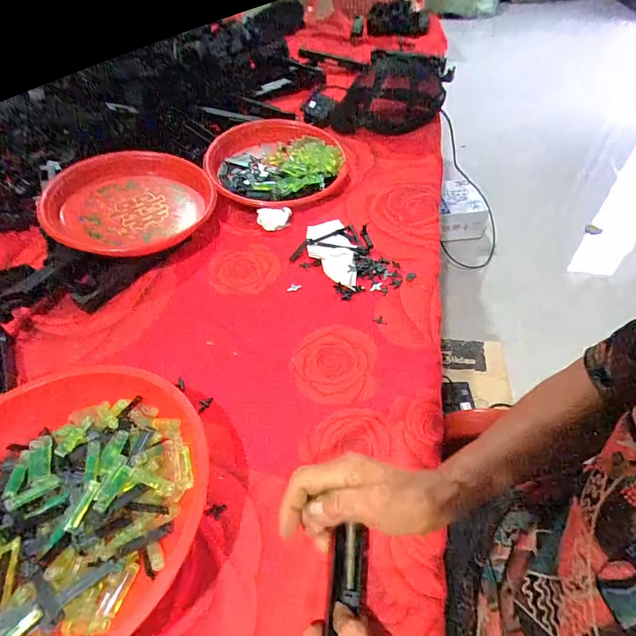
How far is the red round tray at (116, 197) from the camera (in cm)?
64.0
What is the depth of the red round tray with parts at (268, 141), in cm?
72.8
